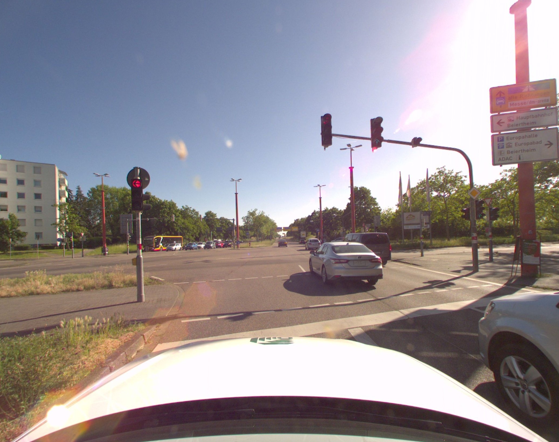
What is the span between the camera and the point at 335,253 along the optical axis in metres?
8.44

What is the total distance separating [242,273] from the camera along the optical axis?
11983 mm

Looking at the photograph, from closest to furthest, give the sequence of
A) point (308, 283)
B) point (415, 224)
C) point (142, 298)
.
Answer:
point (142, 298) < point (308, 283) < point (415, 224)

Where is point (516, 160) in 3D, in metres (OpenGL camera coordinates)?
(8.69, 2.15, -10.12)

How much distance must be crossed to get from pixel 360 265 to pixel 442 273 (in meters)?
5.75

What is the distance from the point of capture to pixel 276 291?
7.72m

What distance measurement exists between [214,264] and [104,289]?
8.27 metres

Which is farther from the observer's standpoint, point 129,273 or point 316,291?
point 129,273

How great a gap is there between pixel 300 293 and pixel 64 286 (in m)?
8.13

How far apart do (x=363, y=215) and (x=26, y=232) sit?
75577 mm

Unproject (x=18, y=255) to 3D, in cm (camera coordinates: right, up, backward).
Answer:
(-4361, -563, -4132)

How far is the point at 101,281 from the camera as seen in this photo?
8954 mm

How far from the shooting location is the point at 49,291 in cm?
814

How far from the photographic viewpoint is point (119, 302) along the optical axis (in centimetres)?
648

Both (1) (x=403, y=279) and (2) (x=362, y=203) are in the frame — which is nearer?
(1) (x=403, y=279)

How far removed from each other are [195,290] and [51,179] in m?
67.4

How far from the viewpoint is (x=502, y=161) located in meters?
10.2

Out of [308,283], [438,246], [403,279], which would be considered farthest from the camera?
[438,246]

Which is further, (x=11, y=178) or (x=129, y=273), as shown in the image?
(x=11, y=178)

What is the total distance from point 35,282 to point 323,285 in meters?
10.2

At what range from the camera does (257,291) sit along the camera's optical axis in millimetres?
7969

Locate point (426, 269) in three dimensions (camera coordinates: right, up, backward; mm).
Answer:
(7106, -2346, -12856)

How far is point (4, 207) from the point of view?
50.7 metres
